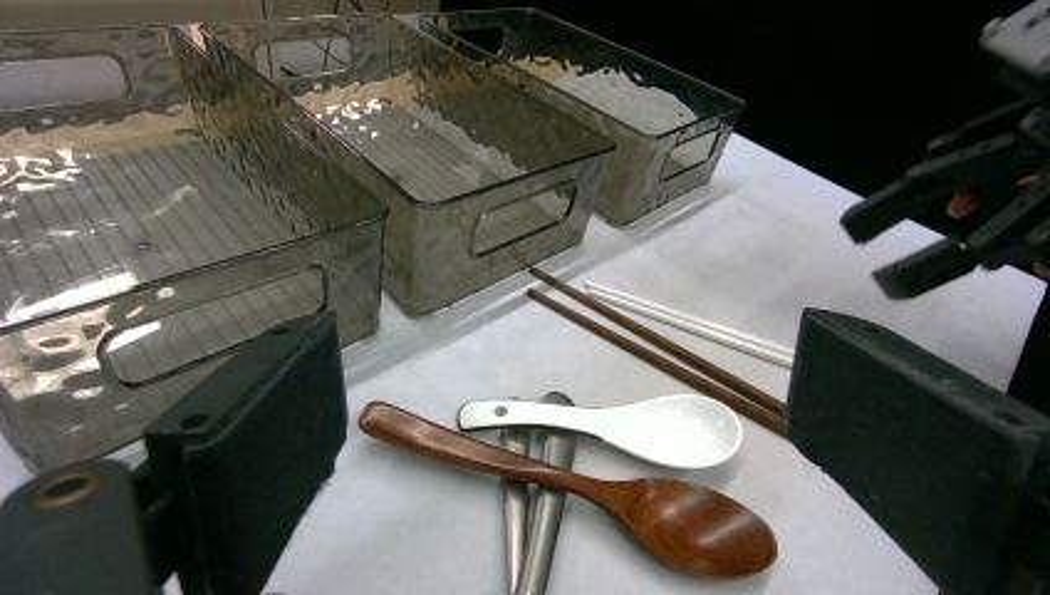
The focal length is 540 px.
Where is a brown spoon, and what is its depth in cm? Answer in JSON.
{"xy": [697, 529], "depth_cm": 22.0}
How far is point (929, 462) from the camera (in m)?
0.069
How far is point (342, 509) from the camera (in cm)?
21.7
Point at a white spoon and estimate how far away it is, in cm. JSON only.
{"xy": [679, 430], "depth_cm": 26.2}
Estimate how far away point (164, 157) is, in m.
0.367
